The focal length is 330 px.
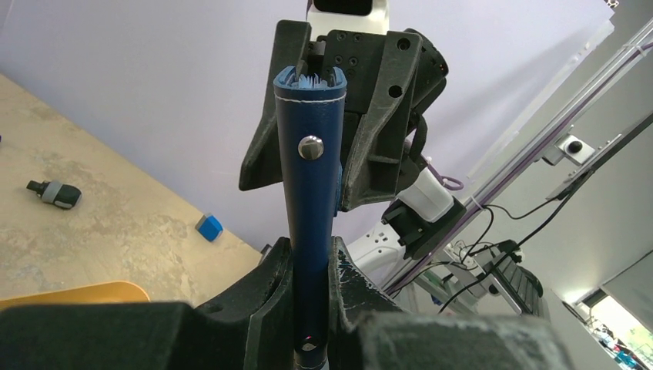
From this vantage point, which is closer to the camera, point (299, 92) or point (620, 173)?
point (299, 92)

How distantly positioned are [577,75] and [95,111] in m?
1.11

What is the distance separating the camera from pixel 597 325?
7.328 feet

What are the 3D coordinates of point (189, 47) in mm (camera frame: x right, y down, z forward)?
(-302, -298, 695)

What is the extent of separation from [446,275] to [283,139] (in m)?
0.87

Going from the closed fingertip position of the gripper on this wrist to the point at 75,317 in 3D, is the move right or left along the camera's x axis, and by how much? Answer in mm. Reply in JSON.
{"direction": "left", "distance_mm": 17}

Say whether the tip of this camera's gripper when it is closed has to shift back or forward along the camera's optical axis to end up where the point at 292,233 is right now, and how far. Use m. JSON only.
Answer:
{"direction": "back", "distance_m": 0.046}

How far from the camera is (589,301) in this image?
2.23 meters

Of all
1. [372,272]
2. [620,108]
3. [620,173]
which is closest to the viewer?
[372,272]

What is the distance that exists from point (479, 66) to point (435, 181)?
1.383 feet

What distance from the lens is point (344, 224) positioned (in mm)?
818

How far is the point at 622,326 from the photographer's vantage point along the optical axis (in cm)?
218.8

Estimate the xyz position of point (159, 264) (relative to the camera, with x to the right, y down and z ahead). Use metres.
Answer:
(-0.310, 0.136, 0.590)

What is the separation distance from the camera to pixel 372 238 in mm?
557

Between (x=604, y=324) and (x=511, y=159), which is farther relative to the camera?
(x=604, y=324)

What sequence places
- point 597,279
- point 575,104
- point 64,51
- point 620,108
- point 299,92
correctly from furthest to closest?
point 597,279 > point 620,108 > point 64,51 > point 575,104 > point 299,92

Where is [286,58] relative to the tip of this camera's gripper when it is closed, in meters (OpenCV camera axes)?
(-0.020, -0.105, 0.056)

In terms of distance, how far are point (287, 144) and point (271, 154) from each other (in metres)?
0.09

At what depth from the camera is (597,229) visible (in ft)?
6.66

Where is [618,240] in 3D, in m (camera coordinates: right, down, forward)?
(1.803, 0.325, 2.053)

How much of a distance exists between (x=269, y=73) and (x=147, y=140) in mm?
681

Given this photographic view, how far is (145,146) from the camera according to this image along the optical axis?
76.6 cm

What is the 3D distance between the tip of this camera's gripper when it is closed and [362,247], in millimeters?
415

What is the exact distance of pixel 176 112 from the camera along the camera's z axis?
739 mm

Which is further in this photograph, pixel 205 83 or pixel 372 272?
pixel 205 83

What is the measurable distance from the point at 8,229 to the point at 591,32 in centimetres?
114.5

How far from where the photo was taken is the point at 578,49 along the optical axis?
2.427 ft
